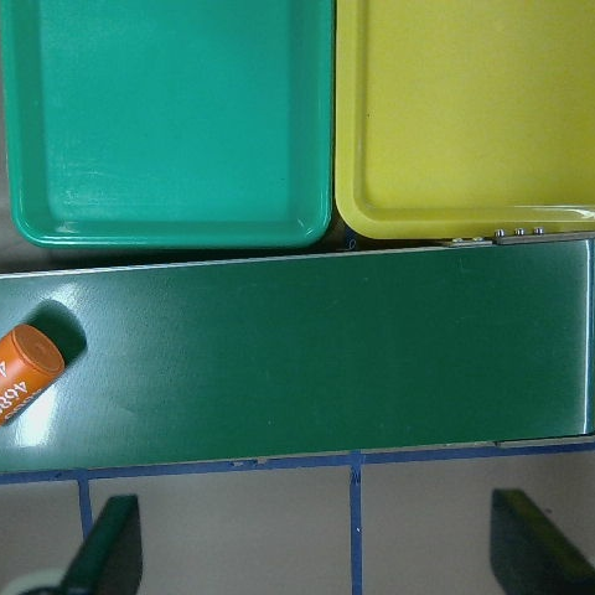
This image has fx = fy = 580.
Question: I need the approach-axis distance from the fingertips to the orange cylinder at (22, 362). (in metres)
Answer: 0.240m.

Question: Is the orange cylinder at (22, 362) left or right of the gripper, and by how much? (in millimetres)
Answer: Left 184mm.

